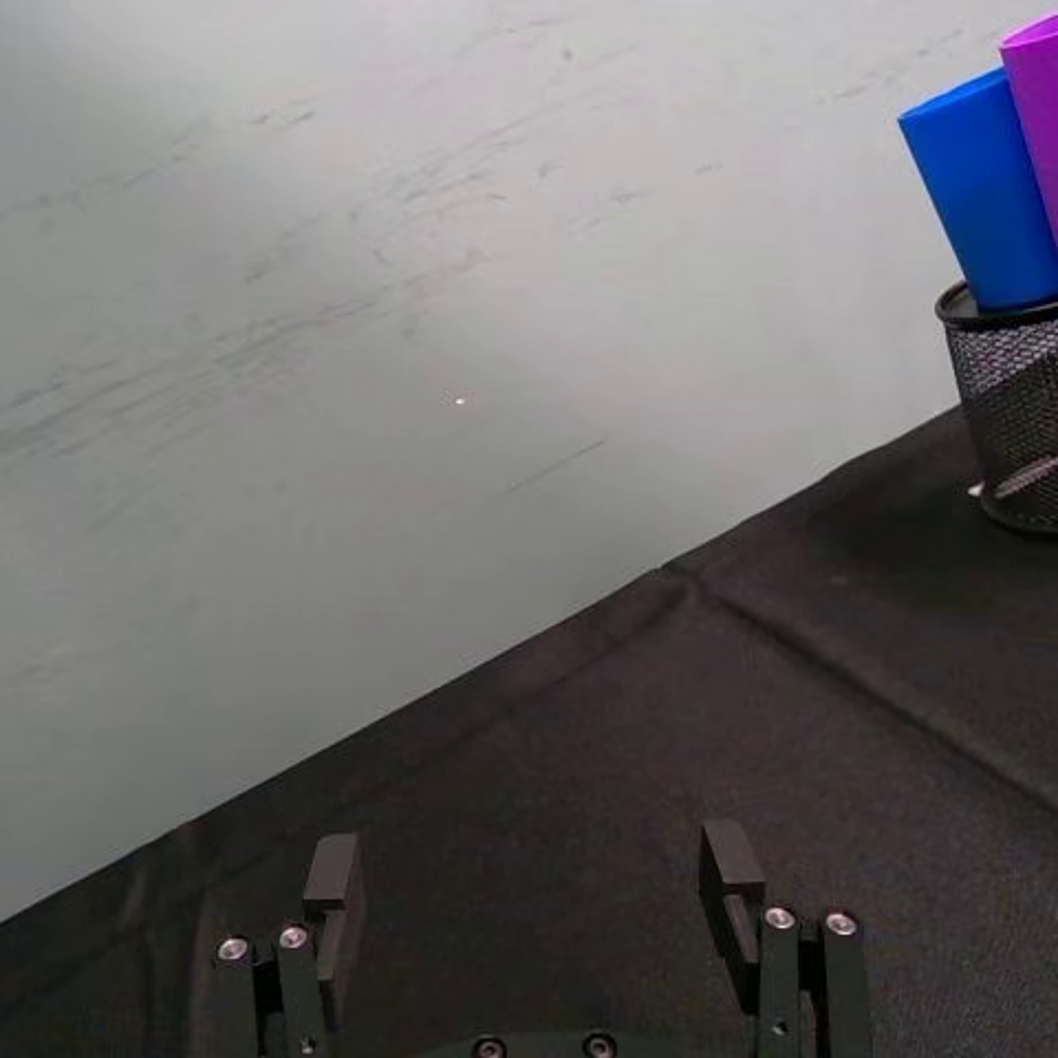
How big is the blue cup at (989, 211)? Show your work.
Actual size ≈ 8.4 cm
Endpoints: (950, 92), (1021, 306)
Size in the image = sqrt((1021 - 950)^2 + (306 - 92)^2) = 225 px
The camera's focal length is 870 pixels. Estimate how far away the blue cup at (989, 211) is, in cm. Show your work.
Depth = focal length * actual size / size in the image = 870 * 8.4 / 225 = 32.5 cm
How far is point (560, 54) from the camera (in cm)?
65.5
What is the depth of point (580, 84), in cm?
66.6
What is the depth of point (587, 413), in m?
0.750
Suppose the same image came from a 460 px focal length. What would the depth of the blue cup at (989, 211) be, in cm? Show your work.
Depth = focal length * actual size / size in the image = 460 * 8.4 / 225 = 17.2 cm
